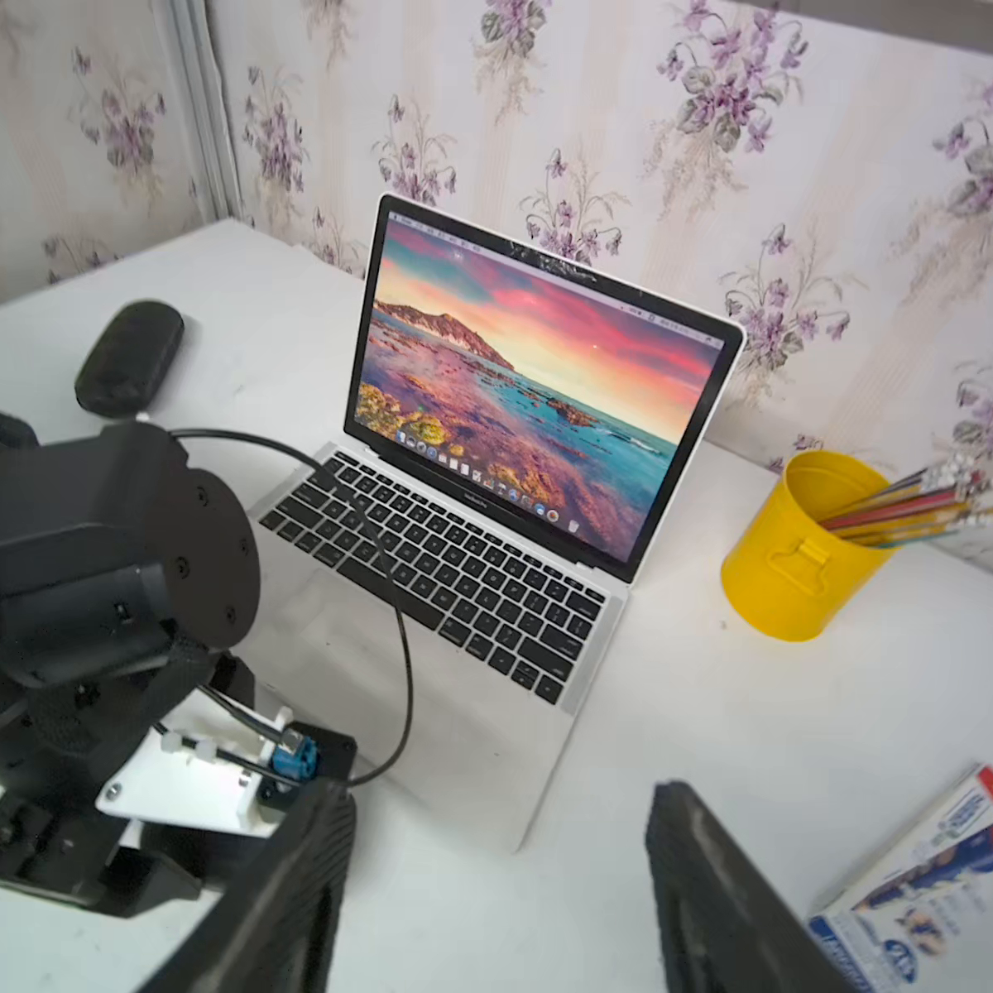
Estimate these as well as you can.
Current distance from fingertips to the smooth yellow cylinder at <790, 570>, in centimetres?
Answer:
37.8
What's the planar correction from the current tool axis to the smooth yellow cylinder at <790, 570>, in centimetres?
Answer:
right 21.5, down 13.9
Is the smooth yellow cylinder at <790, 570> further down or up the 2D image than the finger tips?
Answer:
up
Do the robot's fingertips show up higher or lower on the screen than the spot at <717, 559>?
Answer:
lower
